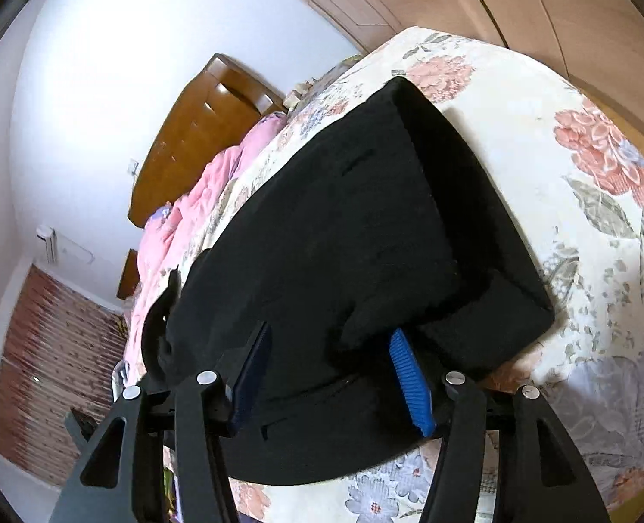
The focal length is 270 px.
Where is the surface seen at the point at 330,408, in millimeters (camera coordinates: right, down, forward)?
(4, 84, 136)

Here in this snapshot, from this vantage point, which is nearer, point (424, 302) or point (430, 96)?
point (424, 302)

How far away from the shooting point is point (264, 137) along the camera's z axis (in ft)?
4.040

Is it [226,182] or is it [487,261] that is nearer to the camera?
[487,261]

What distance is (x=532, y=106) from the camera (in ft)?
0.394

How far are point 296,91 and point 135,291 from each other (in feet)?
10.285

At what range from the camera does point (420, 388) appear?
7.7 cm

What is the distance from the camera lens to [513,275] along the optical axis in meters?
0.098

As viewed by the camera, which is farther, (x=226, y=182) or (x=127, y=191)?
(x=127, y=191)

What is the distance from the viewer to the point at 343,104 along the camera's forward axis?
32.7cm

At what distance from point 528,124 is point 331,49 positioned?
1.701 metres

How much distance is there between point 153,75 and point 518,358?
2190mm

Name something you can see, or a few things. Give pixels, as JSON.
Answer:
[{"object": "floral bed", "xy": [542, 119]}]

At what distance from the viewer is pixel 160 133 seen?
5.097ft

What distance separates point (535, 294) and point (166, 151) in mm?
2184

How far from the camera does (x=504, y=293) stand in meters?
0.097

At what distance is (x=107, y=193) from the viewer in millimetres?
1931

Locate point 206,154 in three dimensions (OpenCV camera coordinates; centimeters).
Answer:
(-81.3, -74.7, 162.8)
